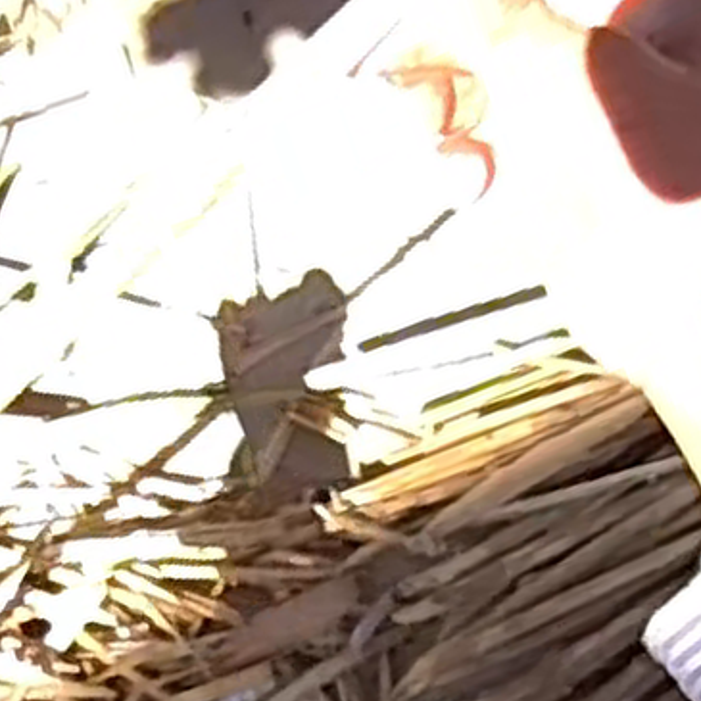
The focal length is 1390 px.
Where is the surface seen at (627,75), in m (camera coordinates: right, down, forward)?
(0.061, -0.060, 0.321)

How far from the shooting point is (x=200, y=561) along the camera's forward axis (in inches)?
32.84

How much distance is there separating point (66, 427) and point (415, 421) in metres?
0.23

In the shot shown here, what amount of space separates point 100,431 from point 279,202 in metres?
0.21

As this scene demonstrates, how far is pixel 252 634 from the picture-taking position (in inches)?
31.99

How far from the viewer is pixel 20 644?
0.78 metres

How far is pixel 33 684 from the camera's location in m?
0.78

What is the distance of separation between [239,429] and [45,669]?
0.20 meters

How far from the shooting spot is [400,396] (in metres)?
0.92

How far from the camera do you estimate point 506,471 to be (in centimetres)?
81.3

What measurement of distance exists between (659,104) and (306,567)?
55.9cm

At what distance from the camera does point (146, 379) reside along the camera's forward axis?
0.91 metres

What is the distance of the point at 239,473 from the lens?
881mm

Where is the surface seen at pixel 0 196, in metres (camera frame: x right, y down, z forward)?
(-0.239, -0.103, 0.962)

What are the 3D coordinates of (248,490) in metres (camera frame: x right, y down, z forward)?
(-0.065, 0.090, 0.884)

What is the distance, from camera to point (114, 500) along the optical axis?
856mm
